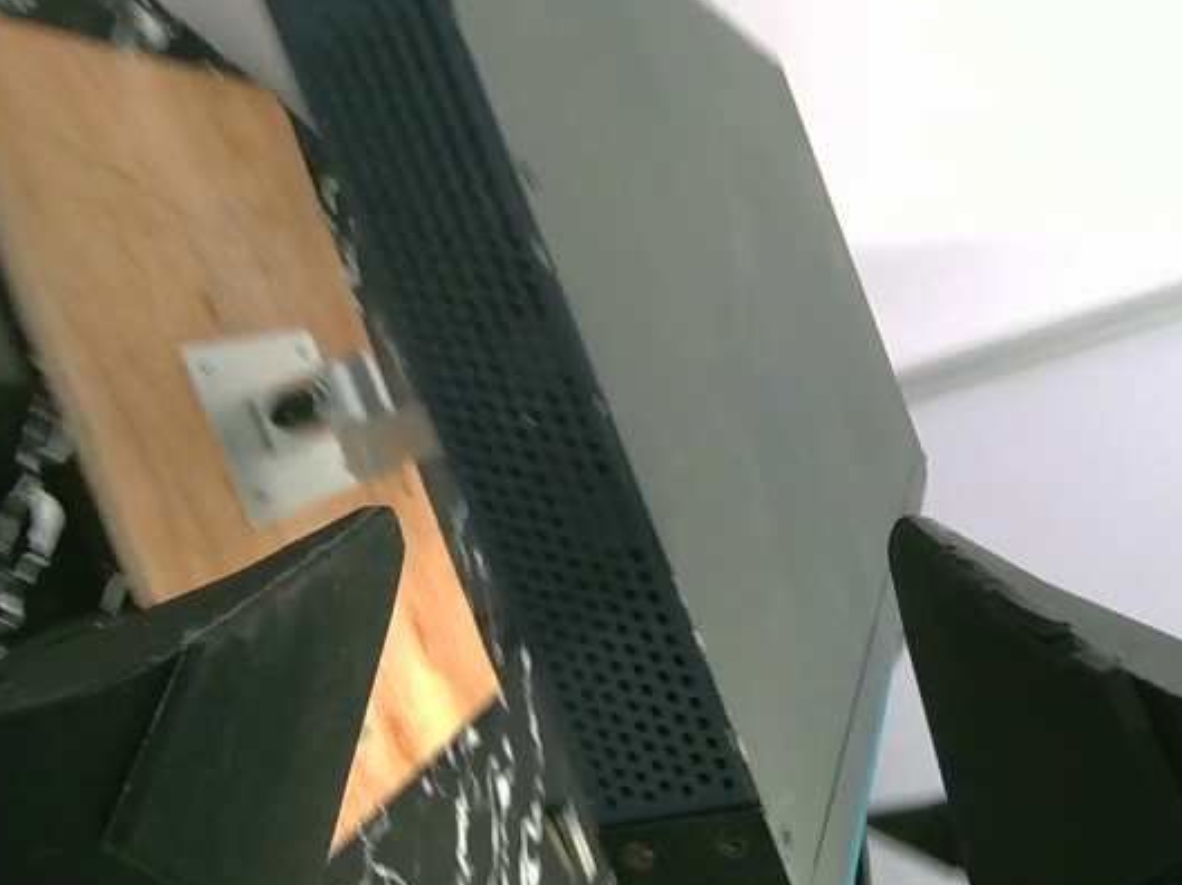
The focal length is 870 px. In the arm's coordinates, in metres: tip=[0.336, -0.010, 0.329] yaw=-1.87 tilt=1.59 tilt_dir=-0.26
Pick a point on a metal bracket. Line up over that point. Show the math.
Metal bracket: pixel (307, 423)
Spot straight below the gripper: (580, 552)
Gap right in the image ≈ 0.105 m (measured in the arm's xy plane; from this camera angle, the point appears left of the landing spot)
Gap up in the image ≈ 0.228 m
Image right, in the arm's axes = (cos(yaw), sin(yaw)) = (cos(-1.87), sin(-1.87)) = (-0.295, -0.956)
Image up, in the arm's axes = (-sin(yaw), cos(yaw)) = (0.956, -0.295)
Move = gap right * image right + gap up * image up = 0.105 * (-0.295, -0.956) + 0.228 * (0.956, -0.295) = (0.187, -0.168) m
Goal = tip + move = (0.336, -0.010) + (0.187, -0.168) = (0.523, -0.178) m
Distance to move = sqrt(0.187^2 + (-0.168)^2) = 0.251 m
Lined up before the move (within 0.02 m)? 0.251 >= 0.02, so no
